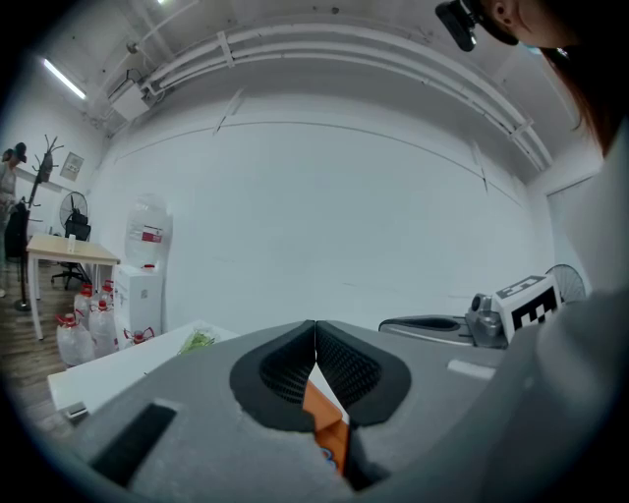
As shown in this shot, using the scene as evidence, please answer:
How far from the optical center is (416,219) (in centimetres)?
84.0

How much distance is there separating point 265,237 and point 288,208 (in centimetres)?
21.7

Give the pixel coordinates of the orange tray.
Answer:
(327, 422)

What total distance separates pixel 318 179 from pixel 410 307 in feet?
3.187

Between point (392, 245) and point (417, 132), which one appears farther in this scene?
point (417, 132)

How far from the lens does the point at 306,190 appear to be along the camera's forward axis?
87.5 centimetres

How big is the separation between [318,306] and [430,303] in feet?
2.350

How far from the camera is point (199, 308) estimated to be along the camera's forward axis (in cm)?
80.6

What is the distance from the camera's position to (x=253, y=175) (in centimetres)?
89.9

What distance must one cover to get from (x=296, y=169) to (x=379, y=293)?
92.3 centimetres

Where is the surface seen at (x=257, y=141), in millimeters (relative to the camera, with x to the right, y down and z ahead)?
(-431, -809, 934)

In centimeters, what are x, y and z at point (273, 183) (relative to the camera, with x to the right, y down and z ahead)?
(-26.7, -42.4, 88.7)

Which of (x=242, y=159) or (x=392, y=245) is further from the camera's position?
(x=242, y=159)

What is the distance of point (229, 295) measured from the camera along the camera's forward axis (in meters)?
0.813

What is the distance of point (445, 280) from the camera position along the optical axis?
0.790 metres

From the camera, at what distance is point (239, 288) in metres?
0.816

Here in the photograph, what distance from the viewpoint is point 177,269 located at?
0.840 metres
